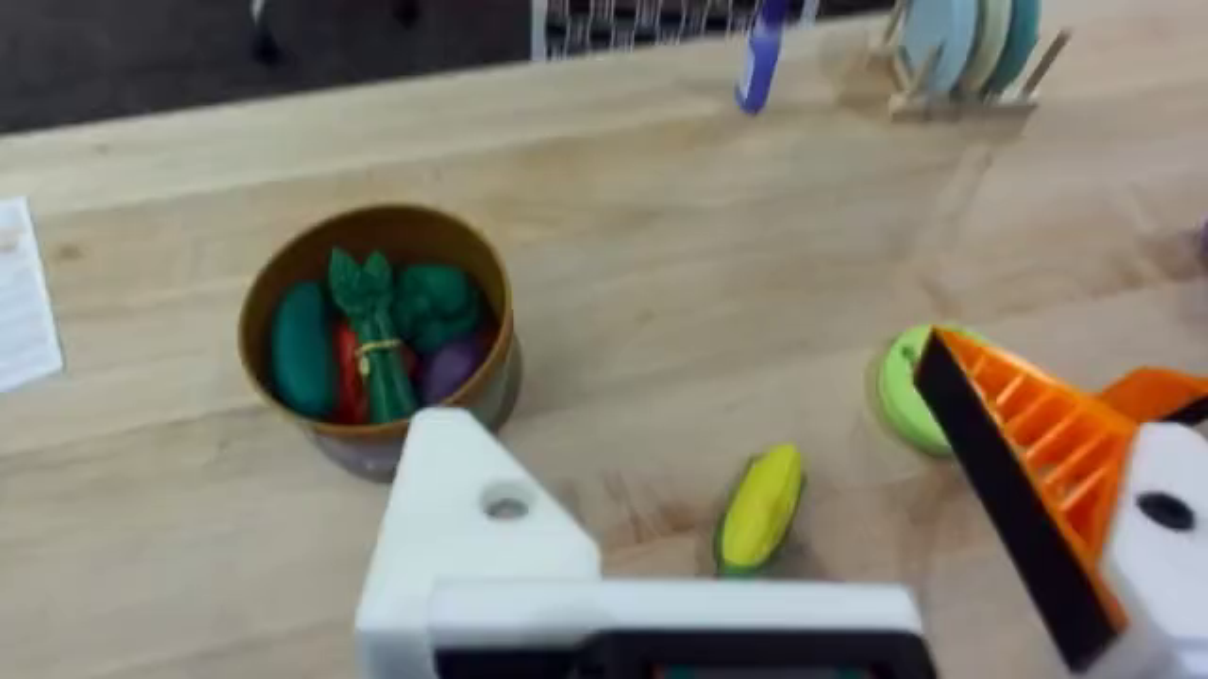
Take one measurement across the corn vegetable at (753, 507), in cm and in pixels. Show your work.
Physical size ≈ 3.7 cm
Endpoints: (729, 499), (791, 521)
Size in pixels = √((791 - 729)² + (521 - 499)²) = 66 px
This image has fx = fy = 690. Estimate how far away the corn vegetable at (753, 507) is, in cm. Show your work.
Depth = focal length × physical size / size in pixels = 690 × 3.7 / 66 = 38.7 cm
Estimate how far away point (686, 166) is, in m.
0.594
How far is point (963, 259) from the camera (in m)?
0.545
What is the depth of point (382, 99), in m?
0.630
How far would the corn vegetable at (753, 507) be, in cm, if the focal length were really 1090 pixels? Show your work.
Depth = focal length × physical size / size in pixels = 1090 × 3.7 / 66 = 61.1 cm
